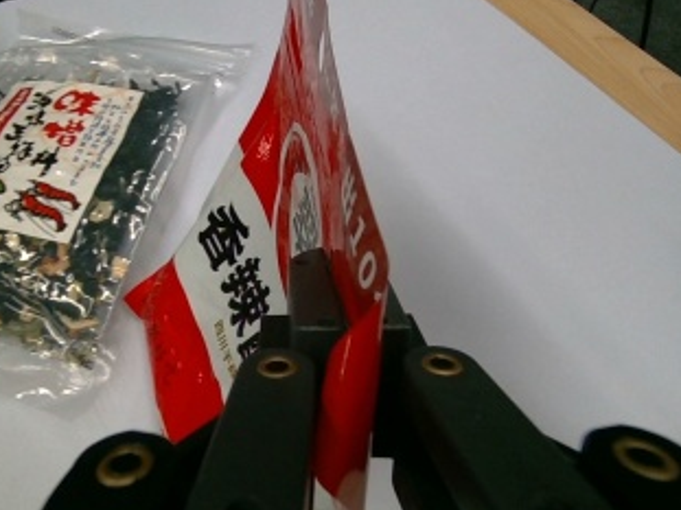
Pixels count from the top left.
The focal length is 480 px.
> How far does the surface at (491, 97) sit from the surface at (268, 414)? Give it in inches. Digits only.
12.5
> Would the surface at (491, 97) be farther from the viewpoint than the surface at (581, 430)? (yes/no)
Yes.
> Camera distance of the surface at (147, 340)? Give it in inches. Digits only.
9.5
